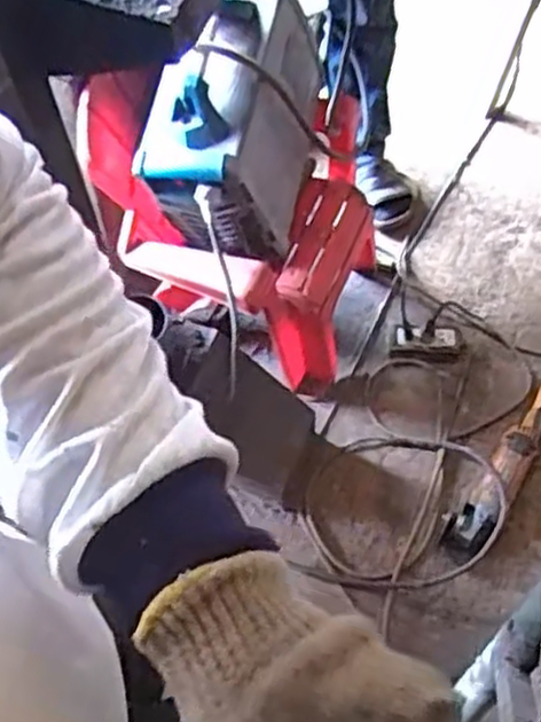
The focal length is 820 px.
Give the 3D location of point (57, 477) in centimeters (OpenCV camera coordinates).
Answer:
(-7.7, 4.3, 31.2)

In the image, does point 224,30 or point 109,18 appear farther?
point 224,30

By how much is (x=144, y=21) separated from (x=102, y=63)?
0.326ft

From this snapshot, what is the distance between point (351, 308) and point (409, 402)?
22.7cm

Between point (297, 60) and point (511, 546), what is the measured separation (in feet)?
2.792

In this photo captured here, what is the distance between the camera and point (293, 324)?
4.428ft

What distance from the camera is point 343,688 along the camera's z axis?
0.262 m

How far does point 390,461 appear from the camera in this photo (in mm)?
1387

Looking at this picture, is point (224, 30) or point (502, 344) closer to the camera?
point (224, 30)

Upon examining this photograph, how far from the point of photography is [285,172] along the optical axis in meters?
1.266

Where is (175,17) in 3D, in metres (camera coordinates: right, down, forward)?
(-0.086, -0.324, 0.811)

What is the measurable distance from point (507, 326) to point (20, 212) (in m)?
1.323

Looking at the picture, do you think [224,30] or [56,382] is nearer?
[56,382]

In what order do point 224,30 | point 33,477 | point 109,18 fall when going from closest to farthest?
point 33,477
point 109,18
point 224,30

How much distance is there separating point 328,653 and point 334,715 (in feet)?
0.067

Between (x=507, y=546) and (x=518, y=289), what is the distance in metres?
0.562

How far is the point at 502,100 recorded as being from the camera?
1869 millimetres

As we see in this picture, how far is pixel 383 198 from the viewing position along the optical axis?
1.669m

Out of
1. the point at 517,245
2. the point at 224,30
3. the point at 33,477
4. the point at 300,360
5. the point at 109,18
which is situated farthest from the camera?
the point at 517,245

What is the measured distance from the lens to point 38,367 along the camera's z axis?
31.9 cm

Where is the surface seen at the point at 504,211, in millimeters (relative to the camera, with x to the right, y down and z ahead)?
(495, -315, 1686)

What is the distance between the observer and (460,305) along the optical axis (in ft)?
5.110

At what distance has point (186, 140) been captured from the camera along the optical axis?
3.821 ft
